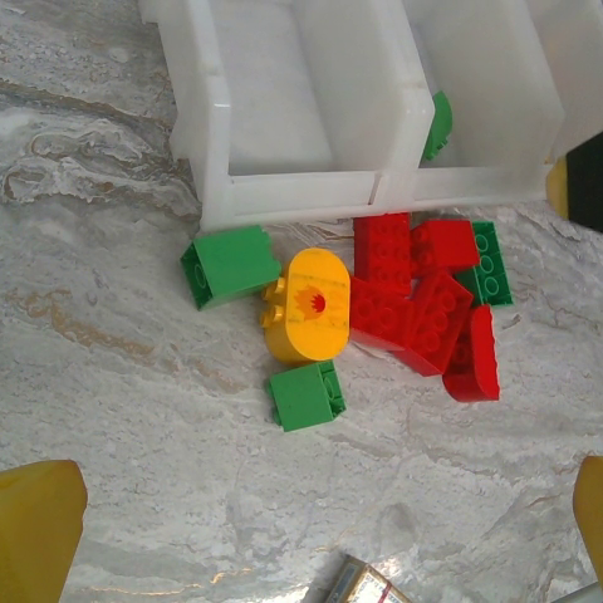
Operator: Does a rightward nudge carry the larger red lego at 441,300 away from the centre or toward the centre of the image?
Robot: away from the centre
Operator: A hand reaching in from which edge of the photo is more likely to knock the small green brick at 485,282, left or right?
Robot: right
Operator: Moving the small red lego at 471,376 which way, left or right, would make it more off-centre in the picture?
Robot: right
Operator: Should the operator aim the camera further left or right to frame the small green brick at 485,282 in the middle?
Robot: right
